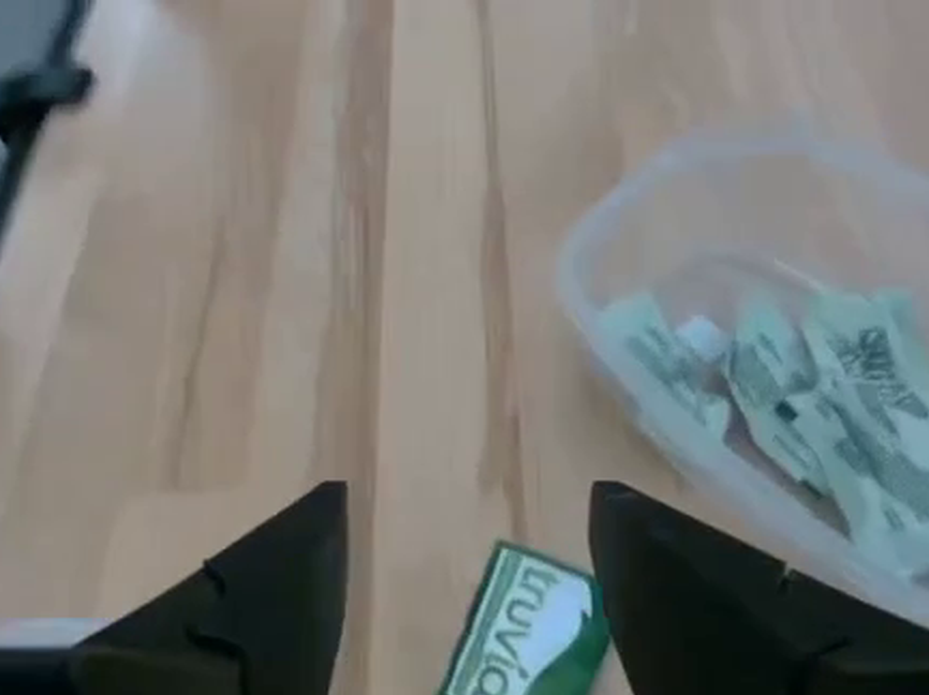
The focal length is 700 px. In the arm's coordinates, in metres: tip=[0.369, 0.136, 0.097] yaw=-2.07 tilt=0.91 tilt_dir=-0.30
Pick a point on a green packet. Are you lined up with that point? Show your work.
Green packet: at (533, 642)
Where the gripper would land if lowered vertically: (523, 631)
Error right in the image ≈ 0.003 m
Error up in the image ≈ -0.003 m
Image right, in the arm's axes = (cos(yaw), sin(yaw)) = (cos(-2.07), sin(-2.07)) = (-0.479, -0.878)
Image up, in the arm's axes = (-sin(yaw), cos(yaw)) = (0.878, -0.479)
Move = error right * image right + error up * image up = 0.003 * (-0.479, -0.878) + (-0.003) * (0.878, -0.479) = (-0.004, -0.001) m
Goal = tip + move = (0.369, 0.136) + (-0.004, -0.001) = (0.365, 0.135) m
Length of the move = sqrt((-0.004)^2 + (-0.001)^2) = 0.004 m
Lined up (within 0.02 m)? 0.004 < 0.02, so yes
